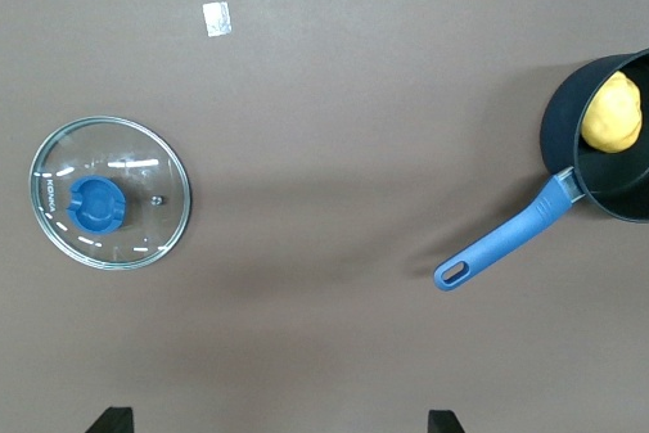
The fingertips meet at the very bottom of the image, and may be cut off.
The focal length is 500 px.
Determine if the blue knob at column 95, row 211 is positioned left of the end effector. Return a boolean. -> True
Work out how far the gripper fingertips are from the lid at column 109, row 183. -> 39.4 centimetres.
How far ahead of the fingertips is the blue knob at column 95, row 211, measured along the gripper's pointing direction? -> 34.8 centimetres.
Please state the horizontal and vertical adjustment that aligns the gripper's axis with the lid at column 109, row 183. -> Left 19.3 centimetres; up 8.0 centimetres.
